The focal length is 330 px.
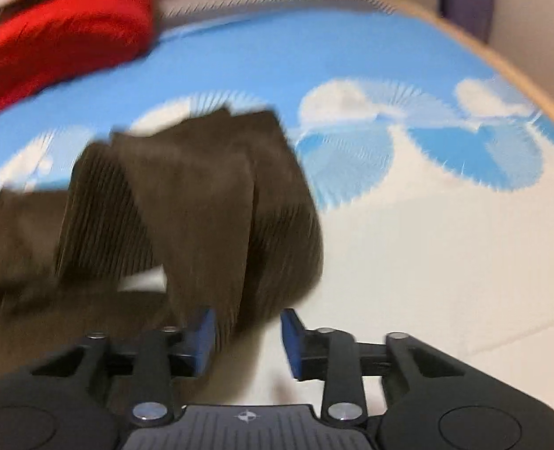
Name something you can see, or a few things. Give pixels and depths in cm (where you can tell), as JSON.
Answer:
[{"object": "pants", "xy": [186, 197]}, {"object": "red garment", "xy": [66, 38], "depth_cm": 61.0}]

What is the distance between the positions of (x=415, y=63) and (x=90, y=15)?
0.757m

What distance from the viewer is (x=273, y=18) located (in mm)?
860

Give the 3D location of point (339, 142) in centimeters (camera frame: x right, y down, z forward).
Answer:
(8.3, -10.9, 42.7)

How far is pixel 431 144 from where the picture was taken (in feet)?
1.361

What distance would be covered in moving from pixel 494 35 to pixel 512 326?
3.899 ft

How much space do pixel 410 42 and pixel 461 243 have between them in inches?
23.82

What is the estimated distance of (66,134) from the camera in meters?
0.528

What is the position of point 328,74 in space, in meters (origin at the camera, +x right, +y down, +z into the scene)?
(0.098, -0.278, 0.567)

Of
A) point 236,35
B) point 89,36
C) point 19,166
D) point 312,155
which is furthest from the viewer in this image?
point 236,35

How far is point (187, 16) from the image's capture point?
39.29 inches

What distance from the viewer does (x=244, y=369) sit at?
212 mm

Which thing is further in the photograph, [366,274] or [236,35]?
[236,35]

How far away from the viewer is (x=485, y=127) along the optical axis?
44.1 centimetres

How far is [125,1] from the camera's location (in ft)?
2.230

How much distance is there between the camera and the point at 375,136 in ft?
1.412

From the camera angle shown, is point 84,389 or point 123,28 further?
point 123,28

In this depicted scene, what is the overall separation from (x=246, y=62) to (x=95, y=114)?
1.070 feet
